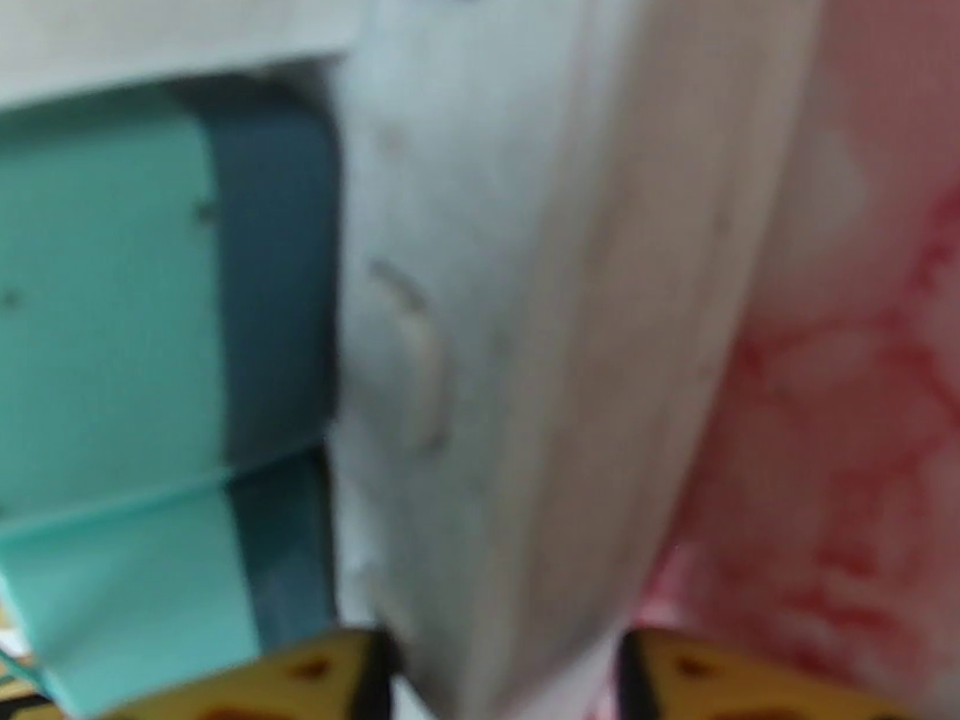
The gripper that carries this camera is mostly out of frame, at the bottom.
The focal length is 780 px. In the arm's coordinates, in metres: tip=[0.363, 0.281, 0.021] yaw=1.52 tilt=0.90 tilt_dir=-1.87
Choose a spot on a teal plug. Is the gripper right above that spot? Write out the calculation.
Teal plug: pixel (98, 327)
Where the gripper would land: (524, 676)
Offset right in the image ≈ -0.015 m
Offset up in the image ≈ 0.051 m
Image right, in the arm's axes = (cos(yaw), sin(yaw)) = (cos(1.52), sin(1.52)) = (0.051, 0.999)
Image up, in the arm's axes = (-sin(yaw), cos(yaw)) = (-0.999, 0.051)
Move = offset right × image right + offset up × image up = -0.015 × (0.051, 0.999) + 0.051 × (-0.999, 0.051) = (-0.052, -0.012) m
New position = tip + move = (0.363, 0.281) + (-0.052, -0.012) = (0.311, 0.269) m
Distance to move = √((-0.052)² + (-0.012)²) = 0.053 m
Lined up (within 0.02 m)? 0.053 ≥ 0.02, so no
